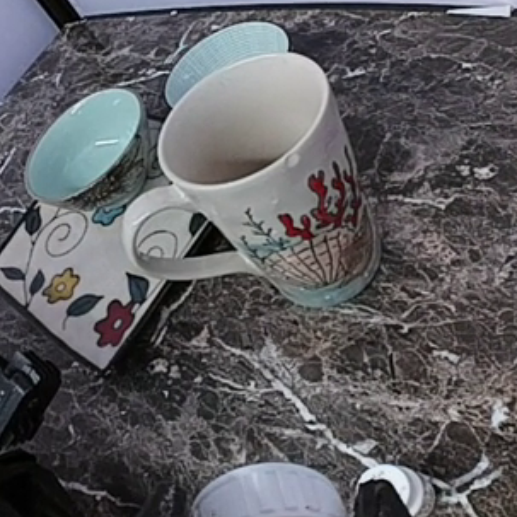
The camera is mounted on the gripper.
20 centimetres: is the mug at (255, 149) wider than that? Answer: nope
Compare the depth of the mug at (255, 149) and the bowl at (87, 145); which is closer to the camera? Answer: mug
